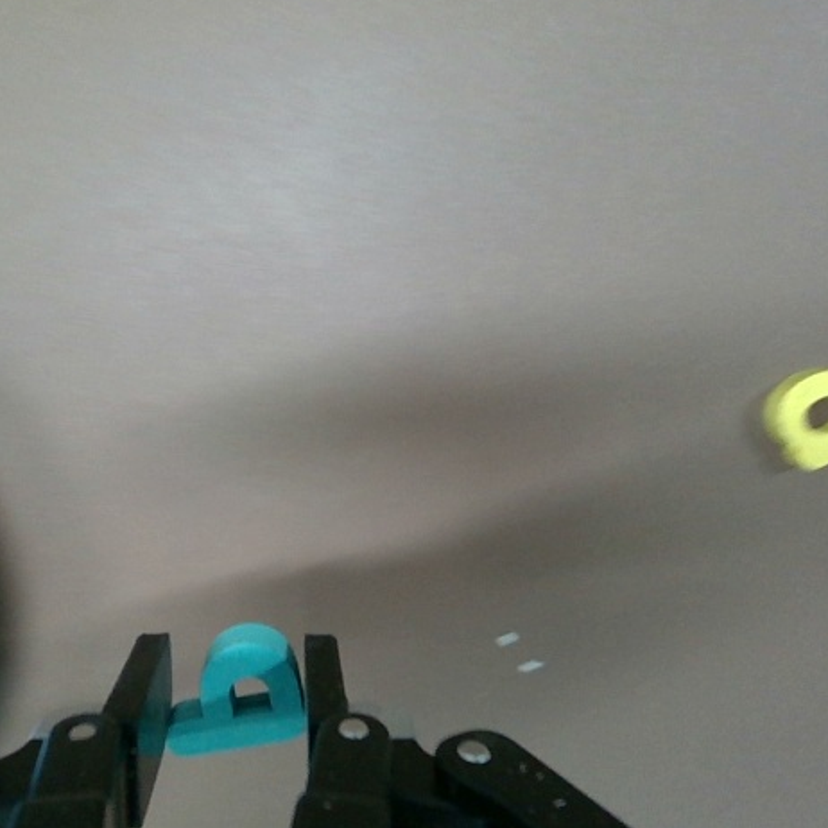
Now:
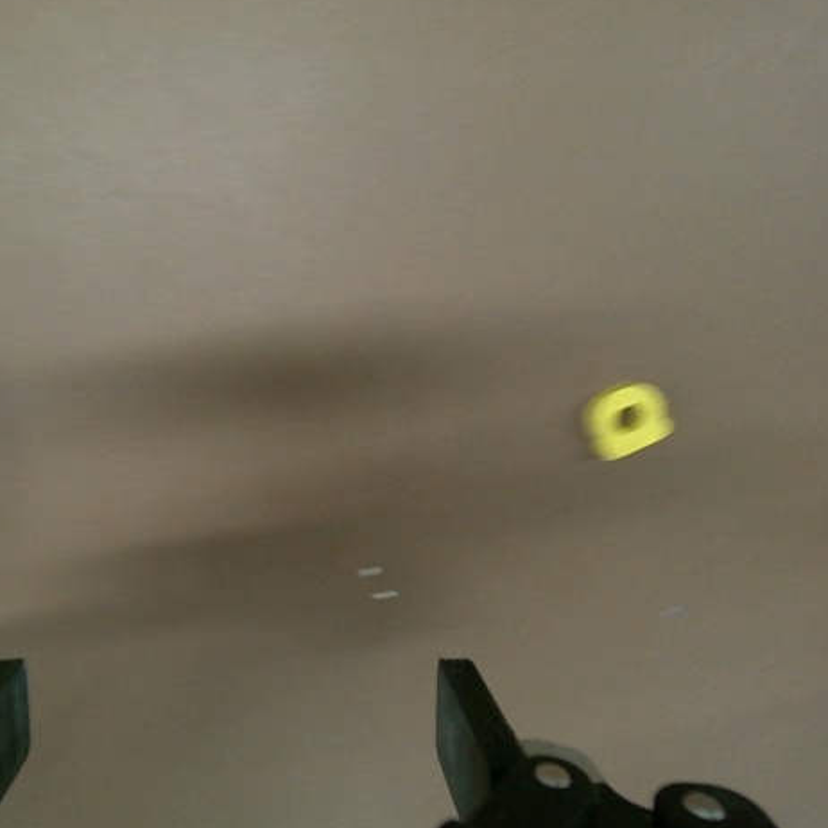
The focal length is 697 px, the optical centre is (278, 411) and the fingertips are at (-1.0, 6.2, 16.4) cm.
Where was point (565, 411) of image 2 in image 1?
[741, 413]
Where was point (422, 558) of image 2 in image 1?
[572, 617]
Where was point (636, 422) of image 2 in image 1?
out of view
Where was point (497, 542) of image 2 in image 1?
[667, 589]
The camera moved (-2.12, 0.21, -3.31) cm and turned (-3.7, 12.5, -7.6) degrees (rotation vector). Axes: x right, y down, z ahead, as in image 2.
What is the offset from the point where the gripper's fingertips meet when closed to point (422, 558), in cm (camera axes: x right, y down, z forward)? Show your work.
Same point in image 1: (572, 617)
Lens distortion: small
Without the rotation = (572, 617) rotated by (3.7, -12.5, 7.6) degrees = (378, 583)
Shift in x = 378 - 422 = -44 px
Pixels from centre = 378 - 278 = 100 px
Depth = (focal length × move right - pixels from centre × move ahead) / shift = (697 × (-2.12) - 100 × (-3.31)) / (-44) = (-1477.64 - (-331)) / (-44) = -1146.64 / (-44) = 26.1 cm
Right of the camera = (x - centre x) × depth / focal length = (422 - 278) × 26.1 / 697 = 5.4 cm
Down from the camera = (y - centre y) × depth / focal length = (558 - 411) × 26.1 / 697 = 5.5 cm
Offset = (right, down, depth) - fingertips = (5.4, 5.5, 26.1) - (-1.0, 6.2, 16.4) = (6.4, -0.7, 9.7) cm
Between the fingers? no
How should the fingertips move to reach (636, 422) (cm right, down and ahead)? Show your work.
Same point in image 1: out of view, so can't triangulate
Depth by eye ≈ 25.7 cm
Right of the camera = (x - centre x) × depth / focal length = (636 - 278) × 25.7 / 697 = 13.2 cm
Down from the camera = (y - centre y) × depth / focal length = (422 - 411) × 25.7 / 697 = 0.4 cm
Offset = (right, down, depth) - fingertips = (13.2, 0.4, 25.7) - (-1.0, 6.2, 16.4) = (14.2, -5.8, 9.3) cm
Between the fingers? no
